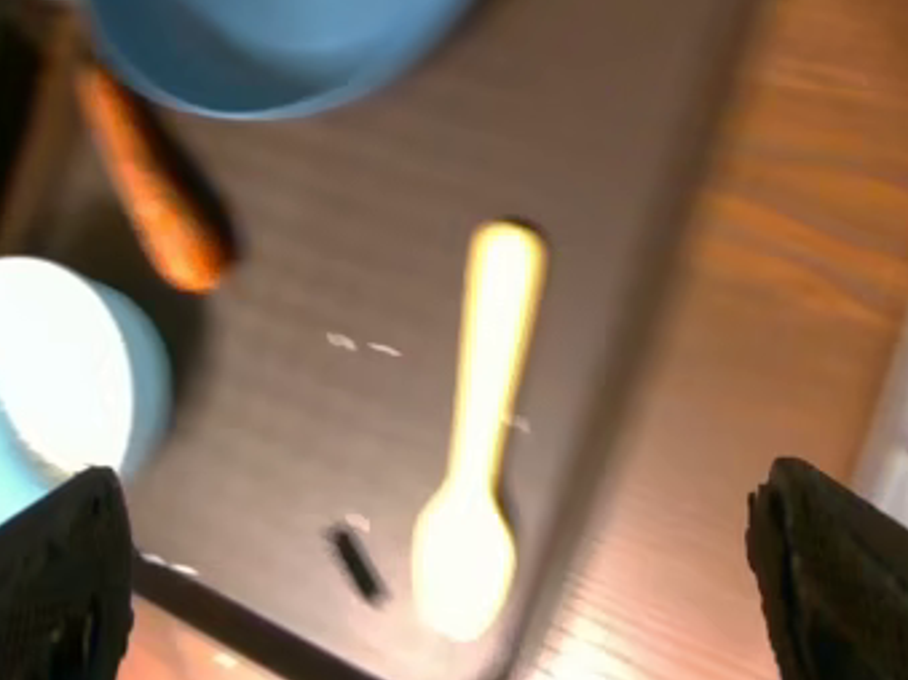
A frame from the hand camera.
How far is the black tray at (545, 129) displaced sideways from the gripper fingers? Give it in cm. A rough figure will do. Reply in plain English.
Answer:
Laterally, the black tray at (545, 129) lies away from the gripper tips by 5 centimetres right.
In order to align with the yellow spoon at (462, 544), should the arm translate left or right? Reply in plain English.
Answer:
To line up with the yellow spoon at (462, 544), the gripper must shift right.
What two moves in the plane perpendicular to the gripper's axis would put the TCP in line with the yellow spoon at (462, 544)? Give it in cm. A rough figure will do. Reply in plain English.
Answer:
Aligning the claw with the yellow spoon at (462, 544) in the gripper's frame takes 1 centimetre right and 19 centimetres down.
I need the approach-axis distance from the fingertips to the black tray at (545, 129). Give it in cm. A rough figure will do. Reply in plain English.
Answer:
Along where the gripper points, the separation between its tips and the black tray at (545, 129) is 27 centimetres.
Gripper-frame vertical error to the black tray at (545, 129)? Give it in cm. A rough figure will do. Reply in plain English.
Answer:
The gripper's vertical error to the black tray at (545, 129), expressed in its own frame, is 4 centimetres down.
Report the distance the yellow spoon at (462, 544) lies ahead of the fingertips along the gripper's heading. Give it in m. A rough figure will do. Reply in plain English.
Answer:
The forward distance from the fingertips along the approach axis to the yellow spoon at (462, 544) is 0.19 metres.
